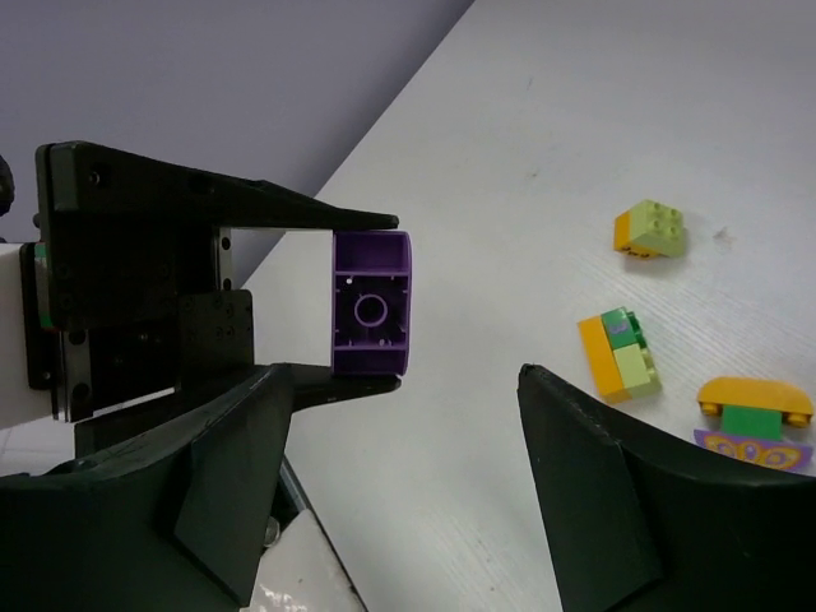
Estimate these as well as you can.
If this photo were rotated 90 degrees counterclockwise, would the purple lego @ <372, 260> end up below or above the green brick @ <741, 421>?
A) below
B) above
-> A)
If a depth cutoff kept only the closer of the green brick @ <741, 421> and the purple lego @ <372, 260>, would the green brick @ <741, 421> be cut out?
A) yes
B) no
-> A)
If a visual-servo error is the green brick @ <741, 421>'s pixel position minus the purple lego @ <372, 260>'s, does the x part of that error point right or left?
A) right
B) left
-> A)
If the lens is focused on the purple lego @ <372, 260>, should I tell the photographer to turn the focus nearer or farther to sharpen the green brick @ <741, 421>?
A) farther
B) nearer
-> A)
